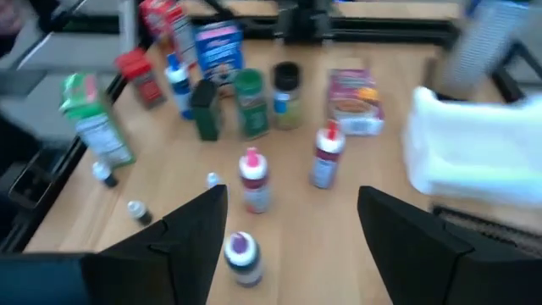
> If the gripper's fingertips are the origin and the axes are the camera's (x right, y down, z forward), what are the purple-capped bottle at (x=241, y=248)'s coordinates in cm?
(-3.6, 6.9, 13.8)
